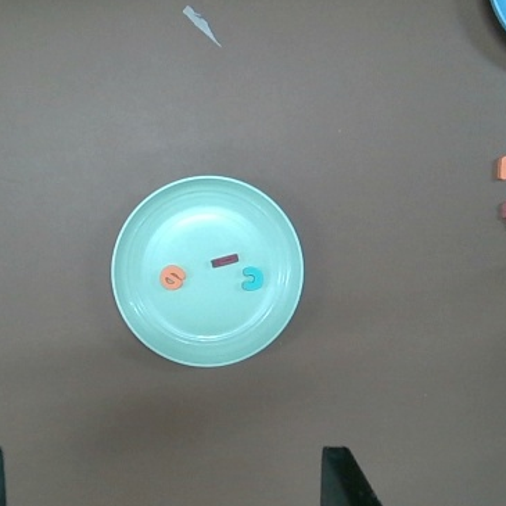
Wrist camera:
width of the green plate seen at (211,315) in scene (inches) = 7.8
